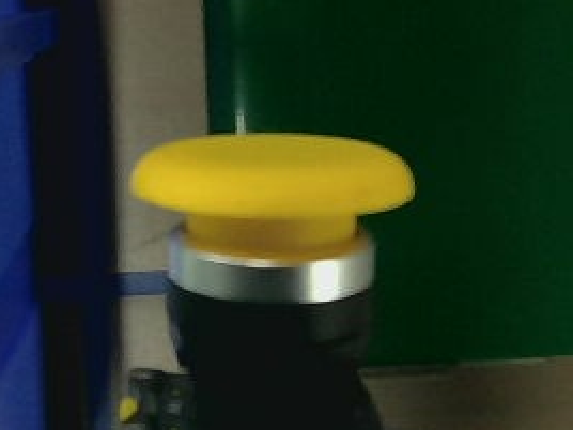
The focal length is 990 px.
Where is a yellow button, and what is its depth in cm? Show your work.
Pixel: (270, 195)
Edges: (137, 196), (411, 196)
Size in pixels = 411 - 137 = 274 px
Actual size ≈ 4.0 cm
Depth = focal length · actual size / size in pixels = 990 · 4.0 / 274 = 14.5 cm
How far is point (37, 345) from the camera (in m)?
0.399
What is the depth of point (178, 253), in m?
0.139
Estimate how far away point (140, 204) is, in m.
0.399
